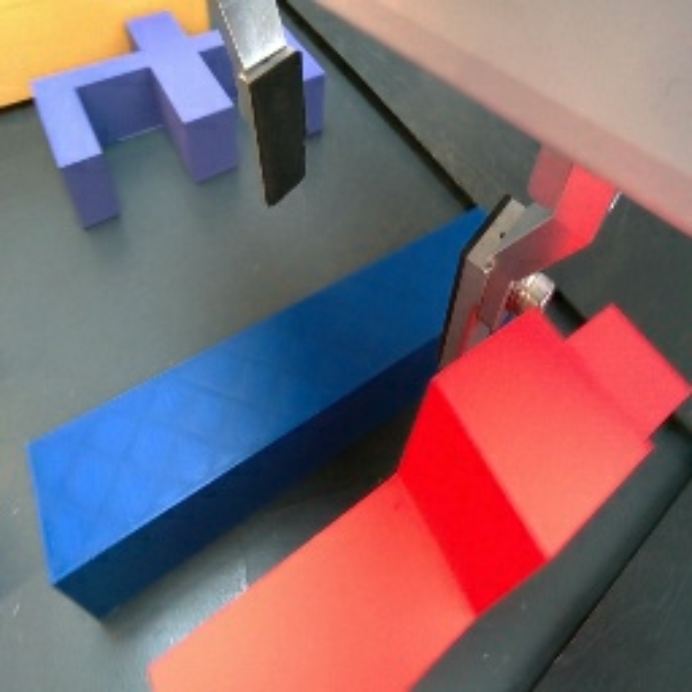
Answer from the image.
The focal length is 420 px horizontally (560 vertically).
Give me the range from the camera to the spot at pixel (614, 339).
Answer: About 0.135 m
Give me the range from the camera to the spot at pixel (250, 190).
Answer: About 0.254 m
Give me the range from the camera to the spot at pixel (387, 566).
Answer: About 0.096 m
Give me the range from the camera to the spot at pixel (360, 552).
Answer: About 0.097 m
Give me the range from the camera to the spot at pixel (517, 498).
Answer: About 0.071 m
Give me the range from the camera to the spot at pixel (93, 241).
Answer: About 0.224 m
